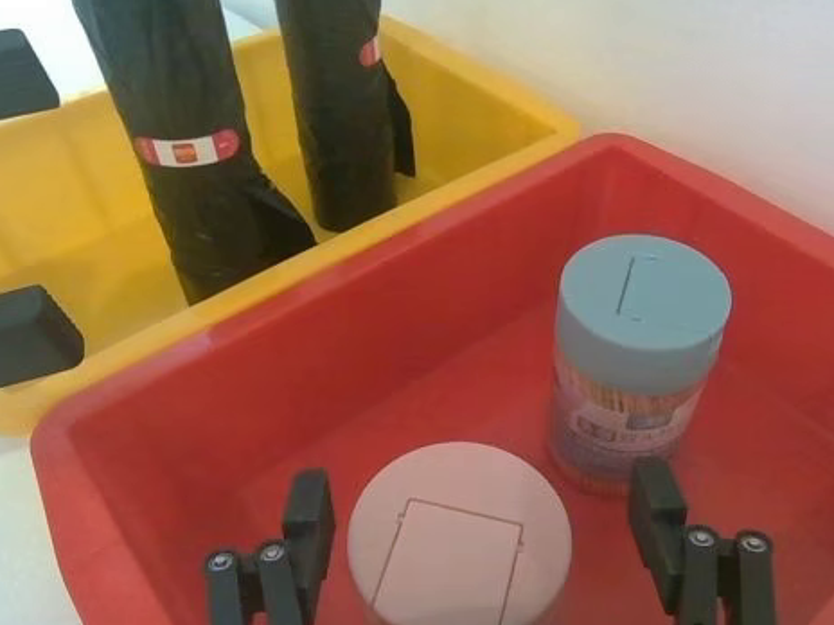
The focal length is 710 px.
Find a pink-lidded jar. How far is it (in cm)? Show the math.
Pixel: (457, 541)
Edges: (347, 544), (571, 530)
Apparent size = √((571 − 347)² + (544 − 530)²) = 224 px
Real size ≈ 4.9 cm
Depth = focal length × real size ÷ apparent size = 710 × 4.9 ÷ 224 = 15.5 cm
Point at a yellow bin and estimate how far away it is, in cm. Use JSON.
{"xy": [54, 193], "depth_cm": 31.9}
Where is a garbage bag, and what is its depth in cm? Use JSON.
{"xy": [162, 83], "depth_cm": 21.3}
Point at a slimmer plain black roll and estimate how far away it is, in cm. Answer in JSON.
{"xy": [335, 65], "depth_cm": 27.6}
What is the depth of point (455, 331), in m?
0.275
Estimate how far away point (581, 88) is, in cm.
33.1
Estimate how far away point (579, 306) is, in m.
0.195
